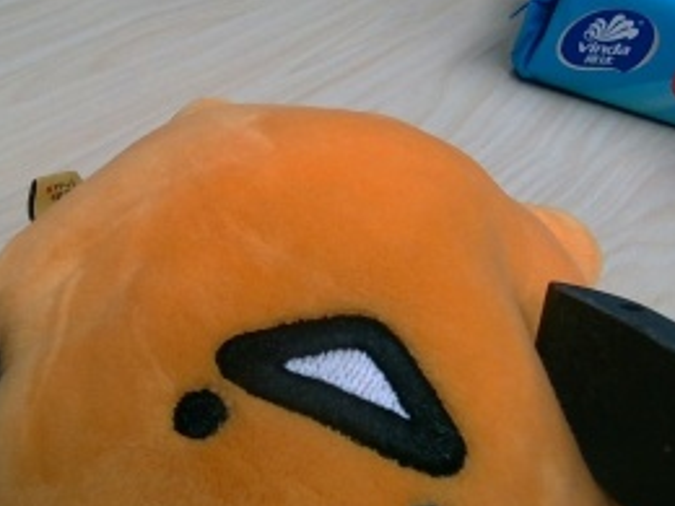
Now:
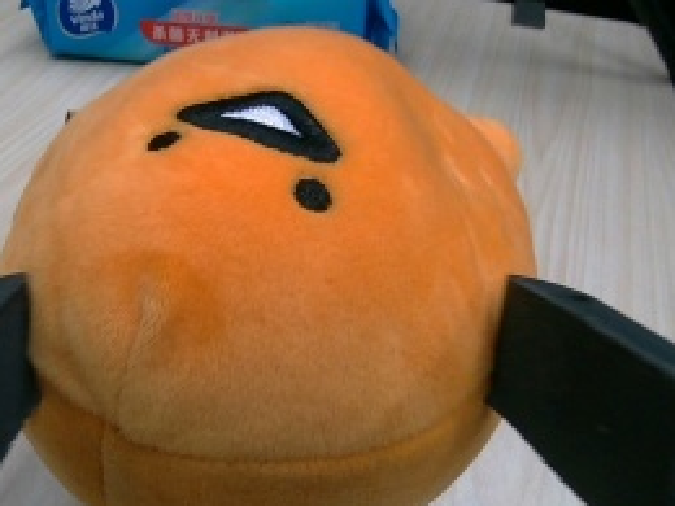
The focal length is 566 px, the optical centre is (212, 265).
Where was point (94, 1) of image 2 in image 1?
[628, 32]
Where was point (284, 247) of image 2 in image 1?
out of view
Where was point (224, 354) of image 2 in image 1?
out of view
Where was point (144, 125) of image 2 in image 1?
moved
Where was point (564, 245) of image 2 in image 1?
out of view
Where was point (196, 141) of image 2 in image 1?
moved
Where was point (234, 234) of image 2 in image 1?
out of view
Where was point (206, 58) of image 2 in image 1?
moved
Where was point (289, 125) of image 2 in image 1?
moved
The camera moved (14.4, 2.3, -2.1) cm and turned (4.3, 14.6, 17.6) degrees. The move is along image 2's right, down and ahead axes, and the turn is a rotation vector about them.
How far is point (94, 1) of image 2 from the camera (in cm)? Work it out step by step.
Same point in image 1: (628, 32)
Lens distortion: small
Corrected for the turn = (628, 32) rotated by (-4.3, -14.6, -17.6) degrees = (364, 27)
Shift in x = 364 - 94 = 270 px
Pixels from centre = 364 - 212 = 152 px
Depth = (focal length · move right - pixels from centre · move ahead) / shift = (566 · 14.4 - 152 · (-2.1)) / 270 = (8150.4 - (-319.2)) / 270 = 8469.6 / 270 = 31.4 cm
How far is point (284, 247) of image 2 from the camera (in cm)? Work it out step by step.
Same point in image 1: out of view, so can't triangulate
Estimated depth ≈ 7.5 cm
